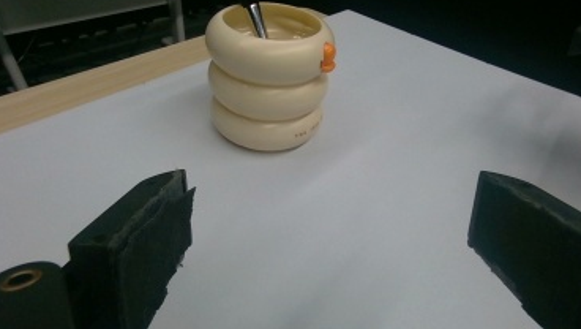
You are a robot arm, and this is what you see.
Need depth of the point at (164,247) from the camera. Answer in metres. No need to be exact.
0.08m
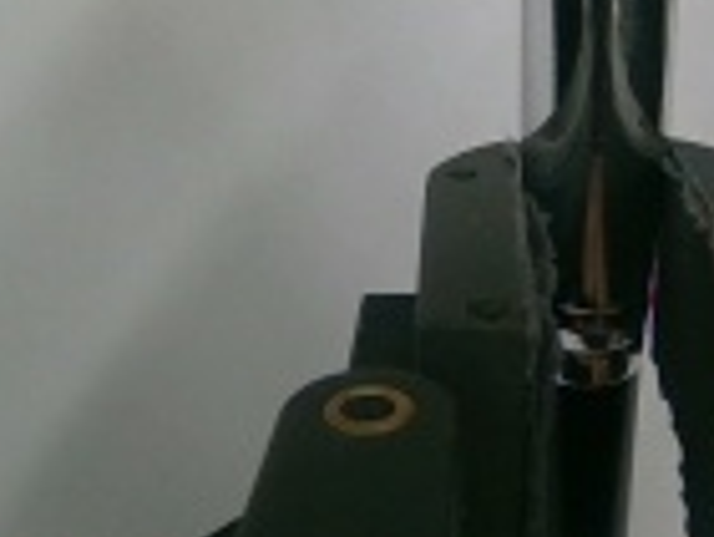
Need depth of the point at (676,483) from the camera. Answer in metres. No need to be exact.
0.16m
